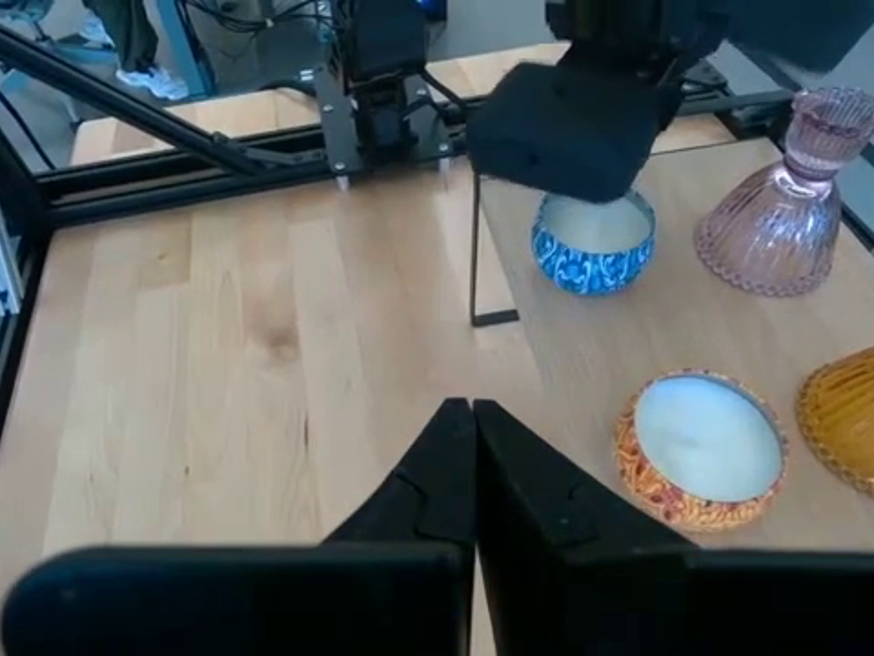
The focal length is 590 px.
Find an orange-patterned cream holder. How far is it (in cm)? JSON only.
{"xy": [700, 434], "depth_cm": 23.1}
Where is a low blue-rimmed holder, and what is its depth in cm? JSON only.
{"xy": [590, 237], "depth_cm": 28.8}
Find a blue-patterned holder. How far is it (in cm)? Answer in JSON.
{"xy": [590, 274], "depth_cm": 29.5}
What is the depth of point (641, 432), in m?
0.23
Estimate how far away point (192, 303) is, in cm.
52.1
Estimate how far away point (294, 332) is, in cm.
49.4
